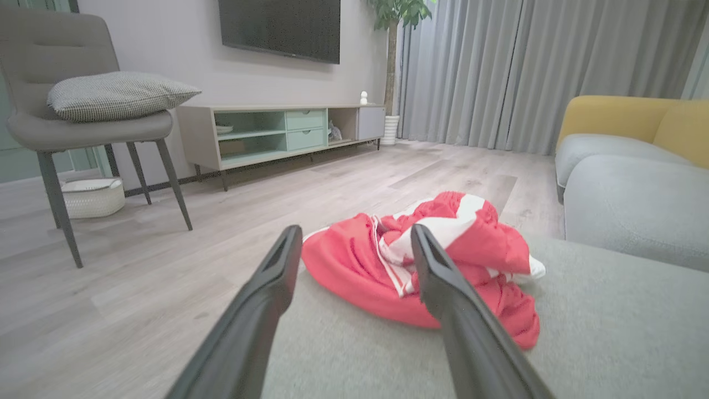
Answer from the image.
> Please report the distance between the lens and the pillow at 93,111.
2.8 feet
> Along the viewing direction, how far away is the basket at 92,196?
4.2 feet
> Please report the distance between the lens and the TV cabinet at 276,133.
6.4 feet
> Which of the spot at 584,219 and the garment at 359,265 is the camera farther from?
the spot at 584,219
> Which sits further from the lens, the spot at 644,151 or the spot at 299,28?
the spot at 299,28
